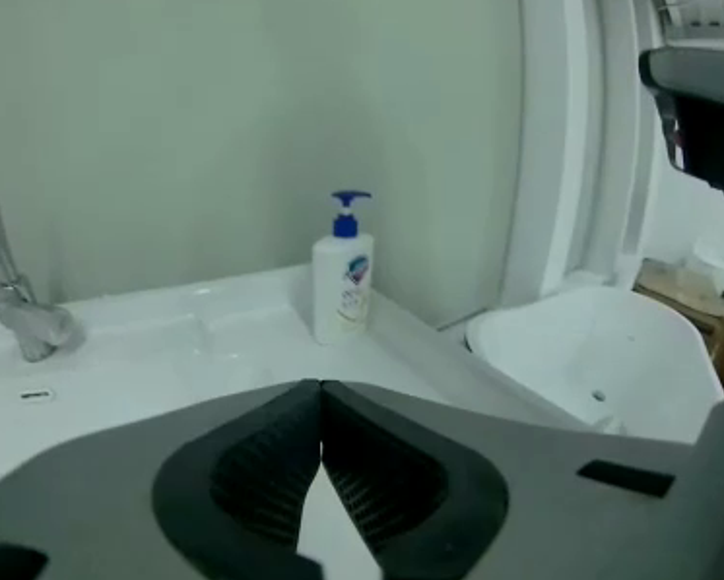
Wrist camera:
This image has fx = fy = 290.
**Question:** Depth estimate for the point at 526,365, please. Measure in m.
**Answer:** Around 1.010 metres

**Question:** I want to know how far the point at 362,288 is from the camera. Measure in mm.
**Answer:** Around 398 millimetres

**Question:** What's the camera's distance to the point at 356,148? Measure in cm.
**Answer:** Around 61.4 centimetres

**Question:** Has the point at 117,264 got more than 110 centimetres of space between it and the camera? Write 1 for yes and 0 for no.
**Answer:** 0

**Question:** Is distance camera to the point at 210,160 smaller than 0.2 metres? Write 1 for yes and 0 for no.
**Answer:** 0

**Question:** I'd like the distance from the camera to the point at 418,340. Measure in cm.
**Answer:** Around 41.6 centimetres

